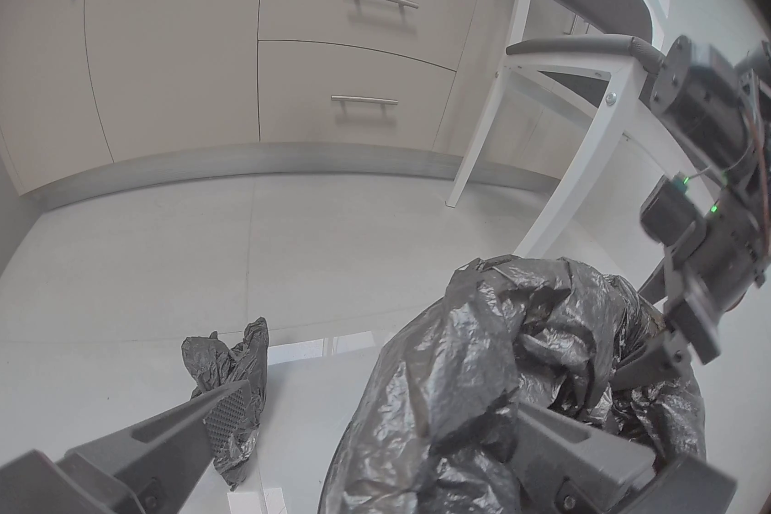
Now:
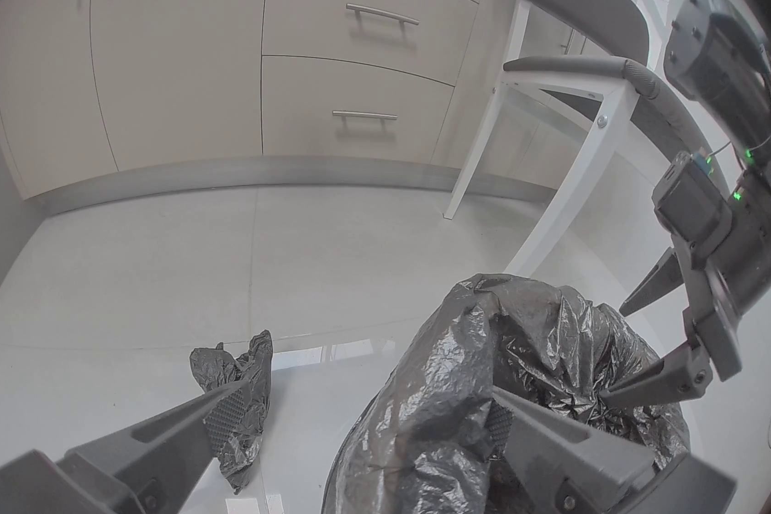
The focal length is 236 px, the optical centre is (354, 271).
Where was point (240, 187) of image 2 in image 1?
[237, 176]
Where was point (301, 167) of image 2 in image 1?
[300, 155]
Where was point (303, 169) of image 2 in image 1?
[301, 157]
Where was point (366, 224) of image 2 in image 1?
[367, 211]
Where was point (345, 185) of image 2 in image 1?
[345, 173]
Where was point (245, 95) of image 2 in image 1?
[241, 81]
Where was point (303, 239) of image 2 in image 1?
[302, 227]
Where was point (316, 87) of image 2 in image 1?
[314, 72]
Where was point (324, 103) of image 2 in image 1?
[322, 88]
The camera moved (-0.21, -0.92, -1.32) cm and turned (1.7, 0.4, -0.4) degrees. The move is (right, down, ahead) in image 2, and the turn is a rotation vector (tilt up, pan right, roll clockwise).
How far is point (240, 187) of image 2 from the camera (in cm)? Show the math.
In image 1: (237, 176)
Lens distortion: too large to triangulate
Estimated depth ~ 59.7 cm
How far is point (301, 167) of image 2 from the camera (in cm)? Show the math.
In image 1: (300, 155)
Lens distortion: too large to triangulate
Estimated depth ~ 60.4 cm
